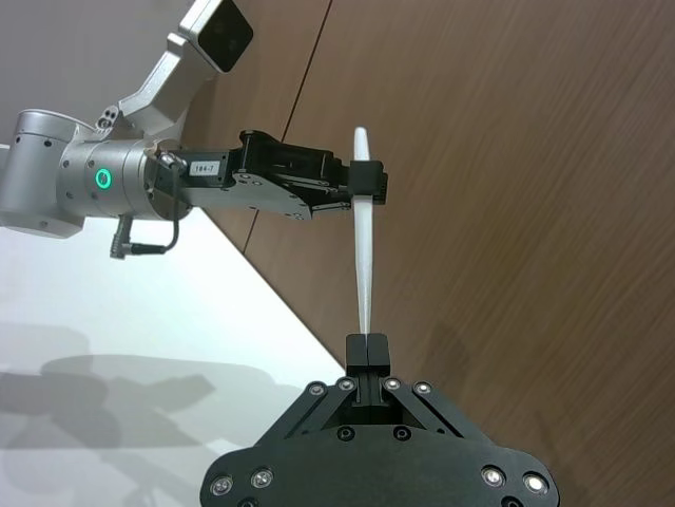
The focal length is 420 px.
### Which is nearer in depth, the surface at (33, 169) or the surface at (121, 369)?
the surface at (33, 169)

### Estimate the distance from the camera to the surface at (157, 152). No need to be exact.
approximately 263 millimetres

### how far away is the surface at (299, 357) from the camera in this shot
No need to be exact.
approximately 565 millimetres

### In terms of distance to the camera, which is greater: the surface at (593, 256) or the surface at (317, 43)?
the surface at (317, 43)

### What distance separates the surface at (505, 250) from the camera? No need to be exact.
approximately 423 millimetres

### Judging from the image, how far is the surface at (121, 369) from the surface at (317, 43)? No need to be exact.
approximately 504 millimetres

